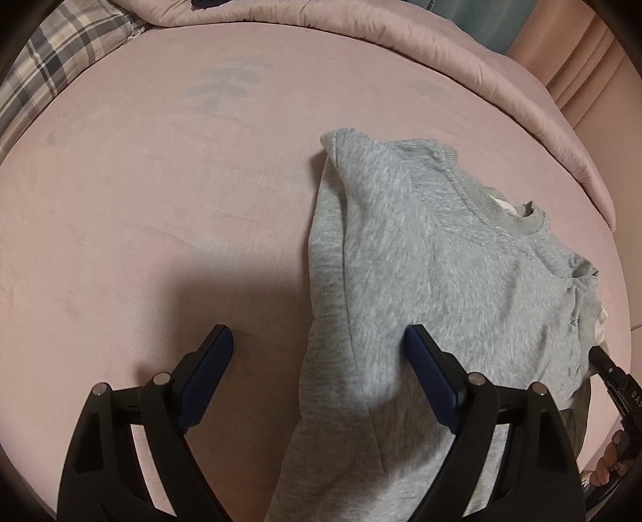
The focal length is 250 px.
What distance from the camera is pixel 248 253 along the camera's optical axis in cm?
12.9

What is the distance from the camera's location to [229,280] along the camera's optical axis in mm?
121

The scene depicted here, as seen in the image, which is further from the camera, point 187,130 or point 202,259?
point 187,130

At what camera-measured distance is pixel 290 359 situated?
113 mm

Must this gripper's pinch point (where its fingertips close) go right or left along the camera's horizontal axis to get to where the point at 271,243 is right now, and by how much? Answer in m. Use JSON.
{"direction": "left", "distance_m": 0.028}

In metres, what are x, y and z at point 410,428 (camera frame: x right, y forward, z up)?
(0.041, 0.089, -0.076)

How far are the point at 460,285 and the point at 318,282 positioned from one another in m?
0.092

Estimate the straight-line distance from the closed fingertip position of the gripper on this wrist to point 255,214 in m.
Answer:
0.075

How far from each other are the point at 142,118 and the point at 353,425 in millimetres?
280

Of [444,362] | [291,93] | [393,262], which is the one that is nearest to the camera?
[444,362]

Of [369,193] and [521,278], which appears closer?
[369,193]

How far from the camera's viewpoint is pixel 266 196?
145 millimetres

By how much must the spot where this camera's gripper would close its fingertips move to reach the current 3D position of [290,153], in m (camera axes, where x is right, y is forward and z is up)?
(-0.022, 0.033, 0.113)

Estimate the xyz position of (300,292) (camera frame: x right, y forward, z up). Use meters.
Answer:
(-0.011, 0.127, -0.015)

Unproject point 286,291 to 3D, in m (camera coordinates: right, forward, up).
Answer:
(-0.018, 0.125, -0.014)

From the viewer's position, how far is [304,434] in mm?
89

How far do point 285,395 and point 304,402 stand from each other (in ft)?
0.045

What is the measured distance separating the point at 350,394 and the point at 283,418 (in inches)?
1.47

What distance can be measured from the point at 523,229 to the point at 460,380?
19.6cm

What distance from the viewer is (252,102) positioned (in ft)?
0.597

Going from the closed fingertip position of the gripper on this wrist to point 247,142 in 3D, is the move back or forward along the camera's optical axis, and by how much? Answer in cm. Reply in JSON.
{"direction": "forward", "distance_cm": 3.0}

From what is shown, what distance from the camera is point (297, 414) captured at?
4.03 inches

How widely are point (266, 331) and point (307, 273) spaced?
0.123 feet

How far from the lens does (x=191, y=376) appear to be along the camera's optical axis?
0.071 meters

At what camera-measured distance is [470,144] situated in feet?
0.772

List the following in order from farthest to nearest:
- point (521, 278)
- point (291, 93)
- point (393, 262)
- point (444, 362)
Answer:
point (291, 93), point (521, 278), point (393, 262), point (444, 362)
